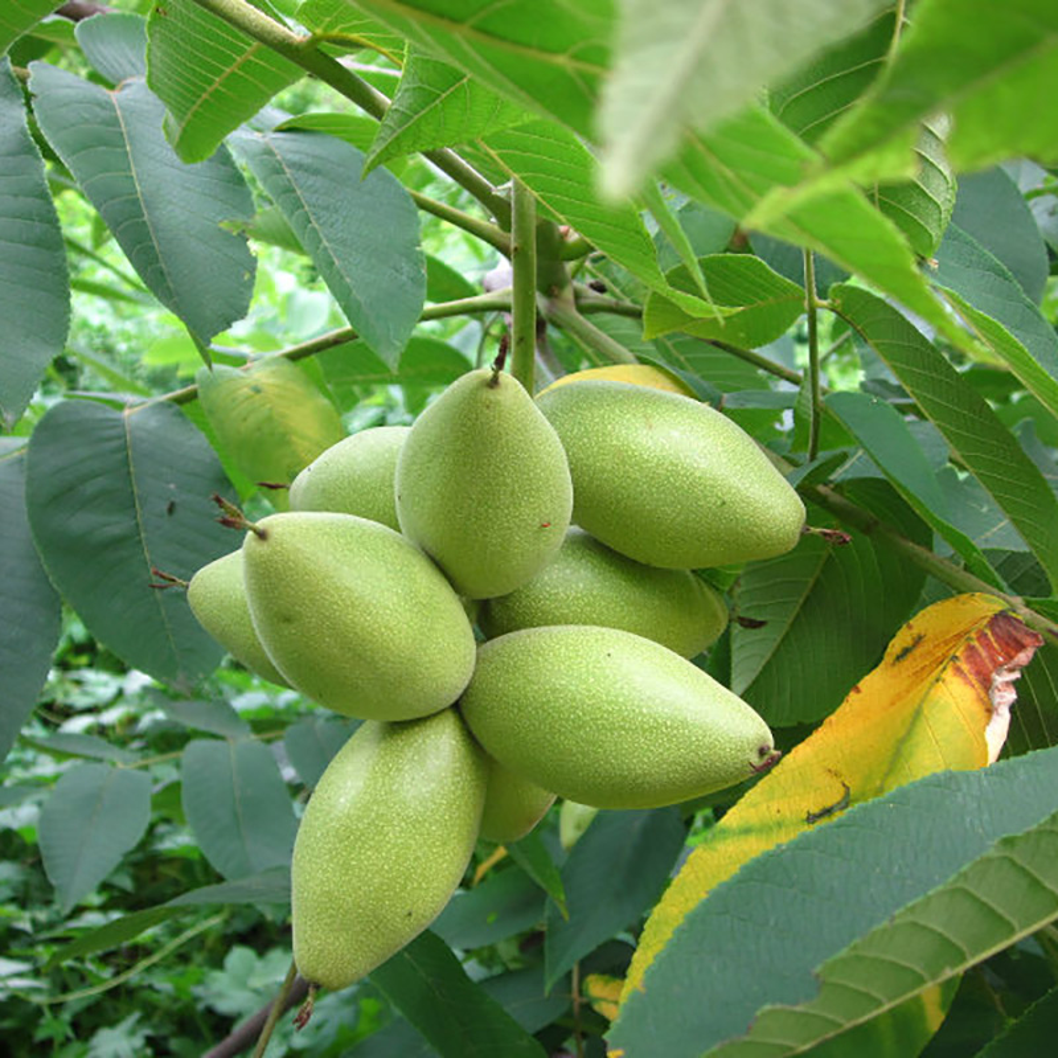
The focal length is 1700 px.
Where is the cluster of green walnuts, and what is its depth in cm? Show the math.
Location: (537, 618)
Endpoints: (294, 946), (706, 406)
Apparent span = √((706 - 294)² + (946 - 406)²) = 679 px
Actual span ≈ 12.1 cm
Distance from the camera = focal length × actual span / apparent span = 1700 × 12.1 / 679 = 30.3 cm
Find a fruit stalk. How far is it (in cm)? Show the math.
Location: (524, 286)
Endpoints: (519, 180), (527, 392)
Apparent span = √((527 - 519)² + (392 - 180)²) = 212 px
Actual span ≈ 4.4 cm
Distance from the camera = focal length × actual span / apparent span = 1700 × 4.4 / 212 = 35.3 cm
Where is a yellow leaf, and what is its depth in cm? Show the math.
Location: (868, 745)
Endpoints: (626, 983), (1018, 622)
Apparent span = √((1018 - 626)² + (983 - 622)²) = 533 px
Actual span ≈ 10.2 cm
Distance from the camera = focal length × actual span / apparent span = 1700 × 10.2 / 533 = 32.5 cm
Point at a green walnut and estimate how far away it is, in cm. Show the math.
Location: (610, 717)
Endpoints: (470, 685), (776, 757)
Apparent span = √((776 - 470)² + (757 - 685)²) = 314 px
Actual span ≈ 5.5 cm
Distance from the camera = focal length × actual span / apparent span = 1700 × 5.5 / 314 = 29.8 cm
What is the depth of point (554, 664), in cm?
30.2
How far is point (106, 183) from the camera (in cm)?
36.6
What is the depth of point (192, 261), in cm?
36.8
